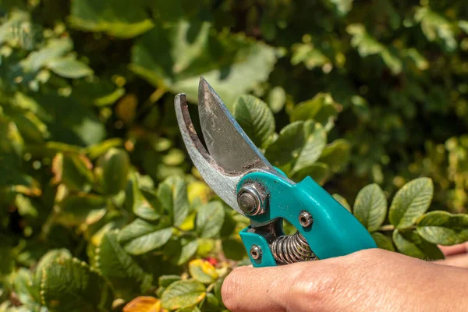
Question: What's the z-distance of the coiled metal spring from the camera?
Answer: Roughly 0.410 m

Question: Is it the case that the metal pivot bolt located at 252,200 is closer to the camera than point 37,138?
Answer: Yes

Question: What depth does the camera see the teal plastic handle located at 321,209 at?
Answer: Roughly 0.385 m

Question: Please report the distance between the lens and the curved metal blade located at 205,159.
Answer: Roughly 0.442 m

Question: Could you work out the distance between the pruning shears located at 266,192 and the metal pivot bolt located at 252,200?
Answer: Roughly 0.009 m

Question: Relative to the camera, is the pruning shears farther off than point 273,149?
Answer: No

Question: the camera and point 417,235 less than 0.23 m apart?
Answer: No

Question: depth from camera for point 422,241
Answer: Roughly 0.465 m

